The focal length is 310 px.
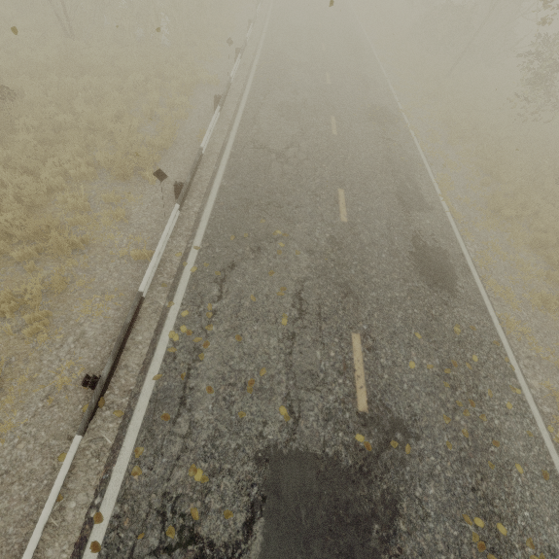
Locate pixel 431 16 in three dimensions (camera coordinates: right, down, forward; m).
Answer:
(11.19, -19.51, 22.97)

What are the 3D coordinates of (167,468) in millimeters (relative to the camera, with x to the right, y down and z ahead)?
(-1600, 2687, 4443)

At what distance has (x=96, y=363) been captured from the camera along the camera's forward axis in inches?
209

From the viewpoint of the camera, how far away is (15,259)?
20.5ft

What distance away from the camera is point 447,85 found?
720 inches

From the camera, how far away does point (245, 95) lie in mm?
12604

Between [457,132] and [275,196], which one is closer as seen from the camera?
[275,196]

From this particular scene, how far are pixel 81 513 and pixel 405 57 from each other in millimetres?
26789

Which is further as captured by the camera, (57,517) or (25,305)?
(25,305)

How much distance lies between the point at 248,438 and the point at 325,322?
2638 millimetres

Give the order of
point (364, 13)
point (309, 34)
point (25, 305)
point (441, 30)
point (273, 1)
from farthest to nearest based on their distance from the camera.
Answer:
1. point (364, 13)
2. point (273, 1)
3. point (441, 30)
4. point (309, 34)
5. point (25, 305)

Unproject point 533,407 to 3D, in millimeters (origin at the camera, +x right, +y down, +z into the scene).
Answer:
(4991, 2527, 6264)

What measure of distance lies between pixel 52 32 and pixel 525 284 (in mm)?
20099

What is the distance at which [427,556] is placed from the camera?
4359mm

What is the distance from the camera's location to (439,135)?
14148mm

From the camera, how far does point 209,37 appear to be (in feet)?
54.8

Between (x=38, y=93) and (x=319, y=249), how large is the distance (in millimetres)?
10398

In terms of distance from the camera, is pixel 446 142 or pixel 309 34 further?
pixel 309 34

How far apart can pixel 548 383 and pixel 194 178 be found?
9903 millimetres

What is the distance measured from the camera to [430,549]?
14.5 ft

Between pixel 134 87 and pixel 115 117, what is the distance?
111 inches

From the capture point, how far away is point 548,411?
6.44 metres

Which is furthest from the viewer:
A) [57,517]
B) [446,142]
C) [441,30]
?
[441,30]
